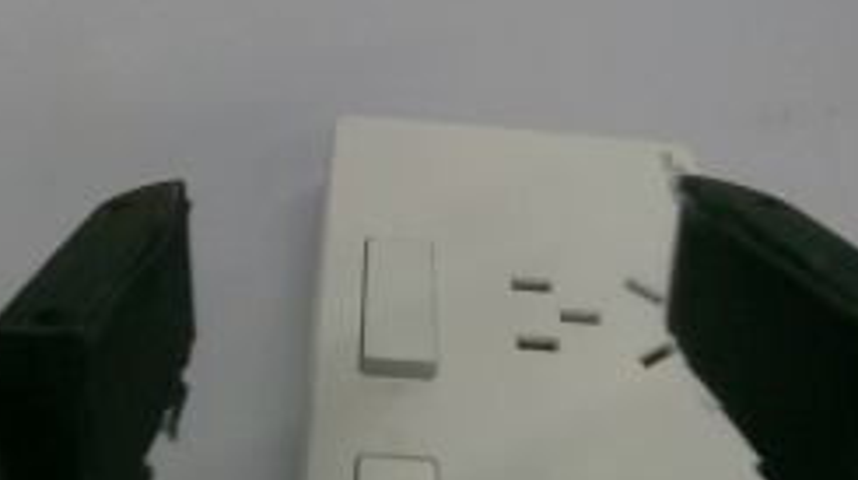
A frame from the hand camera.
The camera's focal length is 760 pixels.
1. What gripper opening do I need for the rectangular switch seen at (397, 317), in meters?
0.013 meters
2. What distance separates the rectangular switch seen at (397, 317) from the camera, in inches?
5.6 inches
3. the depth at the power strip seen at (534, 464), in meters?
0.128 meters
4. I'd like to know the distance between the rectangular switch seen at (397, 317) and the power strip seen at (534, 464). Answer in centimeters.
3.5 centimeters
